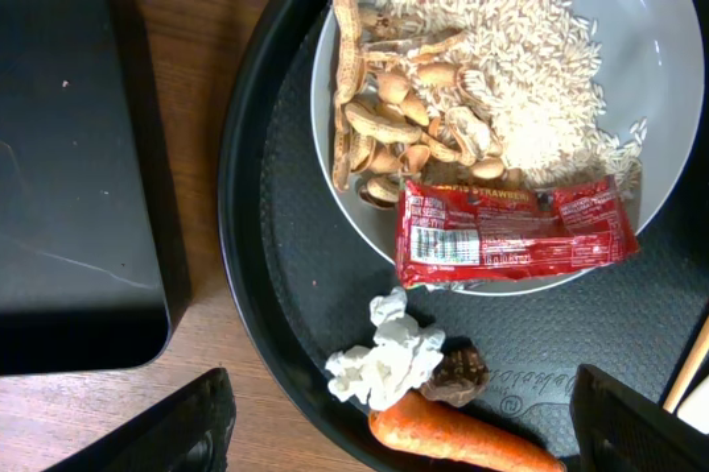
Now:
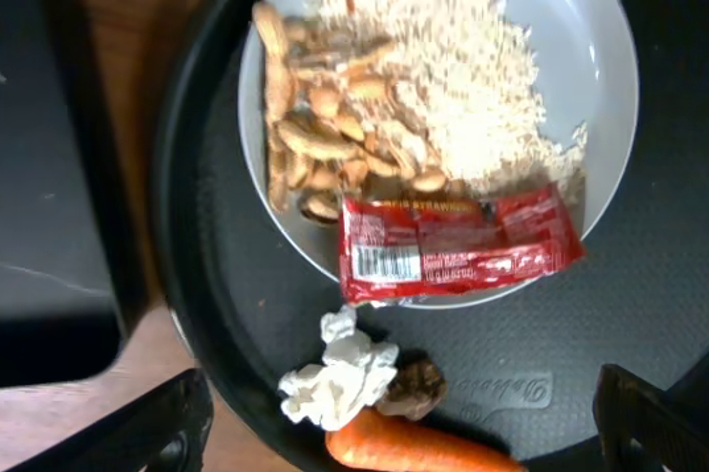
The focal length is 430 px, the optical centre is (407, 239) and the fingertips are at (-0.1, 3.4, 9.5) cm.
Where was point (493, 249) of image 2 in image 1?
[551, 237]
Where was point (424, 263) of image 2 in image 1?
[483, 247]
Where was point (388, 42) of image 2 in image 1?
[458, 31]
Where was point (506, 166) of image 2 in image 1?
[563, 158]
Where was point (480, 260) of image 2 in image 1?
[538, 248]
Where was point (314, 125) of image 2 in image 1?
[380, 110]
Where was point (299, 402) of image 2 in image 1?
[346, 381]
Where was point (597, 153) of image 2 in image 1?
[655, 149]
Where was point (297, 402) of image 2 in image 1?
[345, 382]
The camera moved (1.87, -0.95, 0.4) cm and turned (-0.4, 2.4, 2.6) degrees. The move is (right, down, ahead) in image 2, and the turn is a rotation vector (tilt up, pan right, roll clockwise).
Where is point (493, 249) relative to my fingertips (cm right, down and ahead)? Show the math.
In image 1: (551, 237)
Lens distortion: small
With the camera's turn undone = (551, 237) rotated by (0.4, -2.4, -2.6) degrees = (531, 228)
Shift in x = 531 − 493 = 38 px
Pixels from centre = 531 − 407 = 124 px
Depth = (focal length × move right − pixels from centre × move ahead) ÷ shift = (430 × 1.87 − 124 × 0.4) ÷ 38 = (804.1 − 49.6) ÷ 38 = 754.5 ÷ 38 = 19.9 cm
Right of the camera = (x − centre x) × depth ÷ focal length = (493 − 407) × 19.9 ÷ 430 = 4.0 cm
Down from the camera = (y − centre y) × depth ÷ focal length = (249 − 239) × 19.9 ÷ 430 = 0.5 cm
Offset = (right, down, depth) − fingertips = (4.0, 0.5, 19.9) − (-0.1, 3.4, 9.5) = (4.1, -2.9, 10.4) cm
Between the fingers? no
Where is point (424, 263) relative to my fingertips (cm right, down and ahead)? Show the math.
In image 1: (483, 247)
Lens distortion: small
With the camera's turn undone = (483, 247) rotated by (0.4, -2.4, -2.6) degrees = (465, 241)
Shift in x = 465 − 424 = 41 px
Pixels from centre = 465 − 407 = 58 px
Depth = (focal length × move right − pixels from centre × move ahead) ÷ shift = (430 × 1.87 − 58 × 0.4) ÷ 41 = (804.1 − 23.2) ÷ 41 = 780.9 ÷ 41 = 19.0 cm
Right of the camera = (x − centre x) × depth ÷ focal length = (424 − 407) × 19.0 ÷ 430 = 0.8 cm
Down from the camera = (y − centre y) × depth ÷ focal length = (263 − 239) × 19.0 ÷ 430 = 1.1 cm
Offset = (right, down, depth) − fingertips = (0.8, 1.1, 19.0) − (-0.1, 3.4, 9.5) = (0.9, -2.3, 9.5) cm
Between the fingers? no
